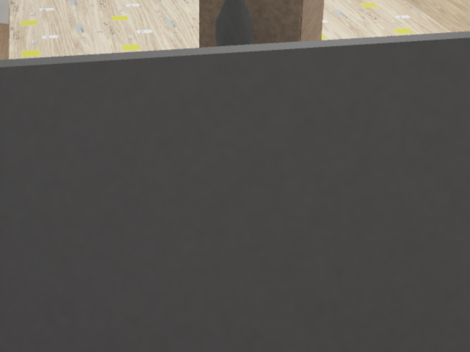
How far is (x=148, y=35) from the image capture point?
7.019ft

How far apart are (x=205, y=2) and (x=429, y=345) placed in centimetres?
92.6

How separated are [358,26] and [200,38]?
64.3cm

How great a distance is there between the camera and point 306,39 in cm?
175.8

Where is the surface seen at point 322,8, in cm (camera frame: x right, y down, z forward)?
(20.2, -38.6, 190.0)

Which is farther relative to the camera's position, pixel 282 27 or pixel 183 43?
pixel 183 43

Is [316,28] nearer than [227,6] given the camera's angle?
No

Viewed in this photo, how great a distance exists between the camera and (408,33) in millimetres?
2194

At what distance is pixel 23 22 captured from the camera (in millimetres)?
2217

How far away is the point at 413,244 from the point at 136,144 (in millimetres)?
359

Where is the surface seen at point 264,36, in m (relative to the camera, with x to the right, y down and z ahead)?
(0.060, -0.290, 1.710)

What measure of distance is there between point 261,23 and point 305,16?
0.094 metres

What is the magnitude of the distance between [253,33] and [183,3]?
743 mm

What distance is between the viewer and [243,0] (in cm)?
162.1

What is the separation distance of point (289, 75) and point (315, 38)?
105.9 centimetres

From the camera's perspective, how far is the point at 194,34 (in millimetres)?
2151

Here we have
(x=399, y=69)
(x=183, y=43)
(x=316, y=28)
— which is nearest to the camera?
(x=399, y=69)

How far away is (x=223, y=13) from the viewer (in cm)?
162.1

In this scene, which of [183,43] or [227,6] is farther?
[183,43]

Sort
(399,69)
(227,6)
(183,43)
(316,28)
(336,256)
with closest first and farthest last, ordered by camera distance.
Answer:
(399,69)
(336,256)
(227,6)
(316,28)
(183,43)

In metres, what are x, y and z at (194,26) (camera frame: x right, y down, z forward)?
(-0.109, -0.400, 2.211)

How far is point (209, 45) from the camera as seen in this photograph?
5.754 ft

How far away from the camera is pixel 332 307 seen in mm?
990
